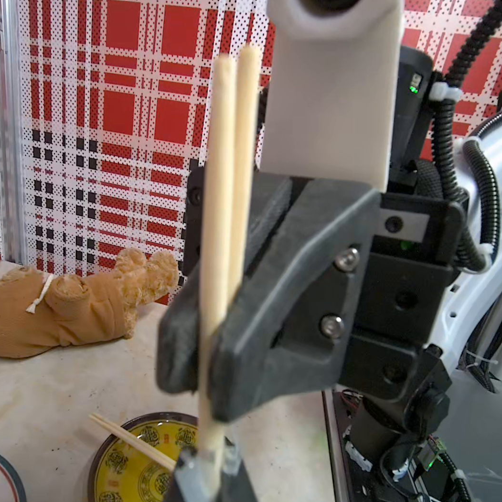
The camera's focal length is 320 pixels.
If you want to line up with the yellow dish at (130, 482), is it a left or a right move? left
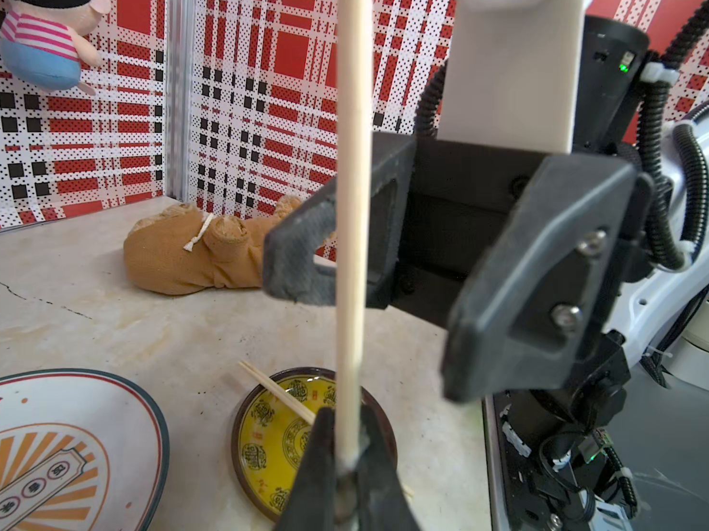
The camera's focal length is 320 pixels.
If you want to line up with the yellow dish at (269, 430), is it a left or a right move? left
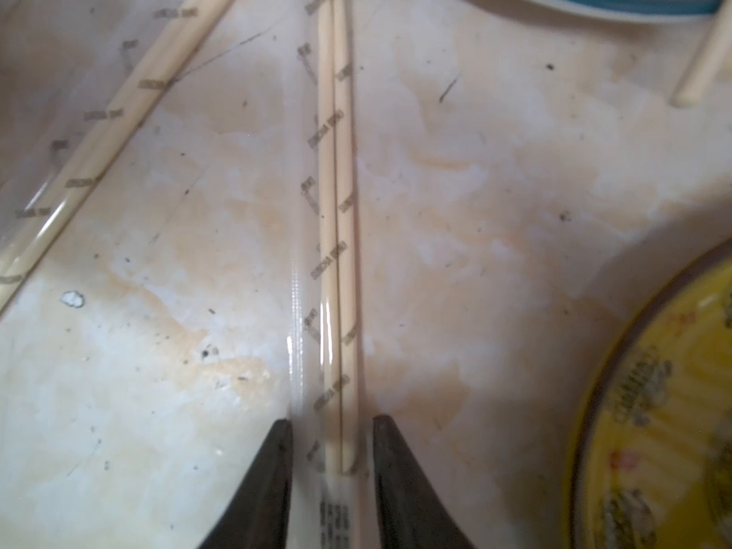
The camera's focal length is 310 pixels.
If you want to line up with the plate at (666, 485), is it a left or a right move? right
